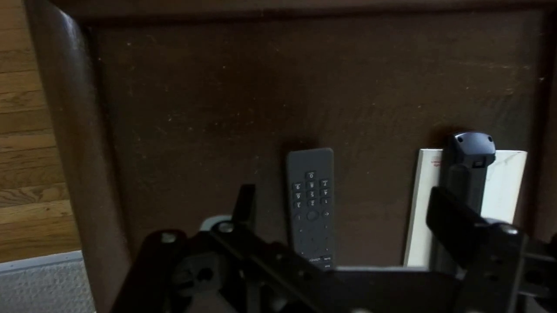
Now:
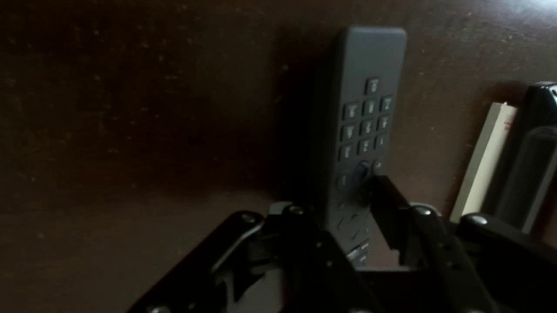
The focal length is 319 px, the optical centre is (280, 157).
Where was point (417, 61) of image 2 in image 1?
[341, 138]
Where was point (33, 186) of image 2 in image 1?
[161, 218]
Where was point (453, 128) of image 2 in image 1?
[387, 170]
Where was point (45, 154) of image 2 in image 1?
[164, 206]
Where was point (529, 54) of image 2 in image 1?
[445, 112]
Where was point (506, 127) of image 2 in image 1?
[436, 164]
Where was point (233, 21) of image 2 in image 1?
[227, 143]
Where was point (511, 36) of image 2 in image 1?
[419, 106]
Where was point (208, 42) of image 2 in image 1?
[218, 154]
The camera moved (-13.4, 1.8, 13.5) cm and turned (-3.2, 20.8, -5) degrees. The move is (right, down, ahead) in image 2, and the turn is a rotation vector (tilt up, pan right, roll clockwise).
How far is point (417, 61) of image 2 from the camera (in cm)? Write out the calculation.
Same point in image 1: (341, 138)
Lens distortion: small
Corrected for the turn = (341, 138) rotated by (3.2, -20.8, 5) degrees = (226, 120)
Disparity in x = 226 - 417 = -191 px
Pixels from centre = 226 - 280 = -54 px
Depth = (focal length · move right - pixels from centre · move ahead) / disparity = (319 · (-13.4) - (-54) · 13.5) / (-191) = (-4274.6 - (-729)) / (-191) = -3545.6 / (-191) = 18.6 cm
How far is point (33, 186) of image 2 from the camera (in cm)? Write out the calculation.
Same point in image 1: (161, 218)
Lens distortion: small
Corrected for the turn = (161, 218) rotated by (3.2, -20.8, 5) degrees = (-3, 193)
Disparity in x = -3 - 33 = -36 px
Pixels from centre = -3 - 280 = -283 px
Depth = (focal length · move right - pixels from centre · move ahead) / disparity = (319 · (-13.4) - (-283) · 13.5) / (-36) = (-4274.6 - (-3820.5)) / (-36) = -454.1 / (-36) = 12.6 cm
